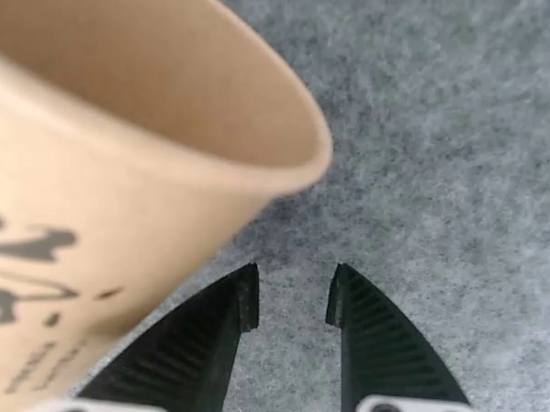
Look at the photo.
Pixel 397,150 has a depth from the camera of one hundred twelve millimetres.
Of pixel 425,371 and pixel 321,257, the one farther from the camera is pixel 321,257.
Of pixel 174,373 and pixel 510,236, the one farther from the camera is pixel 510,236.
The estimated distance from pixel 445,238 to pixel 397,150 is thirty-two millimetres.
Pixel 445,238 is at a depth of one hundred twenty-one millimetres.
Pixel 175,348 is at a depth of ninety-one millimetres.
